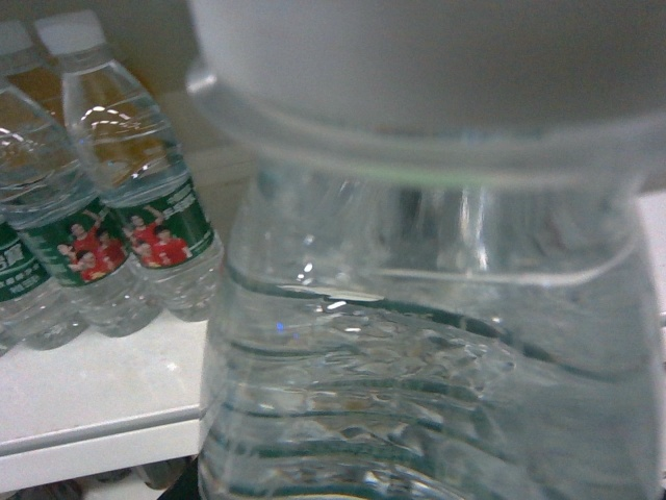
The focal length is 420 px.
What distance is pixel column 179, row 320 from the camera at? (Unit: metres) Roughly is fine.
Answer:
around 0.36 m
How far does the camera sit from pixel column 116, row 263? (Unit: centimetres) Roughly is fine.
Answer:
around 32 cm
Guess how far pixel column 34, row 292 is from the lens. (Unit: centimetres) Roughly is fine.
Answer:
around 32 cm
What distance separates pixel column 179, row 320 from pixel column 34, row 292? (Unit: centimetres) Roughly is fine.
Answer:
around 11 cm
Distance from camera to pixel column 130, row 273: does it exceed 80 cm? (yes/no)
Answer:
no
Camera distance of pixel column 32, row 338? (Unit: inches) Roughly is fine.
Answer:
around 13 in
